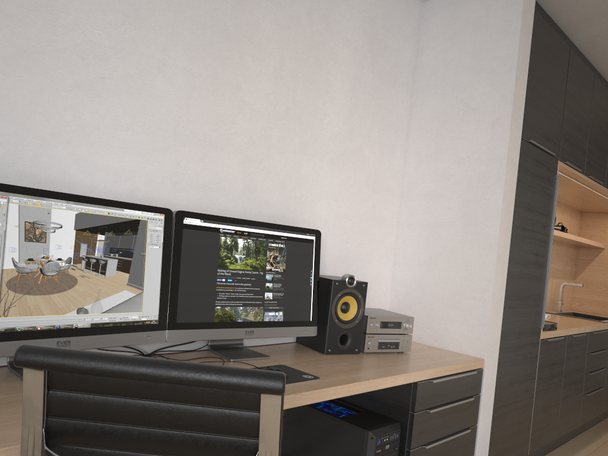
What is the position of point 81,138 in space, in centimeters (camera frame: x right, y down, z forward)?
(-72, -29, 170)

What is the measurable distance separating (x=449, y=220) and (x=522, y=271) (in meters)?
0.50

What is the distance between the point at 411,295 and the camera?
2939mm

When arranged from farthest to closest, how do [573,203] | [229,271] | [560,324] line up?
[573,203]
[560,324]
[229,271]

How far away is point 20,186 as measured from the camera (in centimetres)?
145

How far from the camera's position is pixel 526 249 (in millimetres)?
2917

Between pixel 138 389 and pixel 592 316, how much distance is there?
5.07m

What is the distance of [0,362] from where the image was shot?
1.57m

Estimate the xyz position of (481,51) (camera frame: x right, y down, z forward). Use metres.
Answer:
(0.94, -0.93, 2.79)

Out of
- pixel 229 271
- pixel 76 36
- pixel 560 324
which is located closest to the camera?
pixel 76 36

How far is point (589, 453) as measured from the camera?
3634 mm

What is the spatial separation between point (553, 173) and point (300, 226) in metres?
1.68

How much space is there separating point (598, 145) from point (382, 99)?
1.90 meters

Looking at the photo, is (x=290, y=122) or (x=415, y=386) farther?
(x=290, y=122)

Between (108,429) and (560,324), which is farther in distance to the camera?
(560,324)

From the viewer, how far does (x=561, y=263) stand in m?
5.13

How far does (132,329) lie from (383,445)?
108cm

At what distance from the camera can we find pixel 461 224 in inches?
109

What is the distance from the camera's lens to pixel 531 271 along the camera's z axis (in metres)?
2.98

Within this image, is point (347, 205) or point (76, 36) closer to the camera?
point (76, 36)

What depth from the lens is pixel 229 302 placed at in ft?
6.53

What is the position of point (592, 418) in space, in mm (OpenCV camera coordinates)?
(2246, 1483, 4102)

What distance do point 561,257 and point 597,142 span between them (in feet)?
5.65
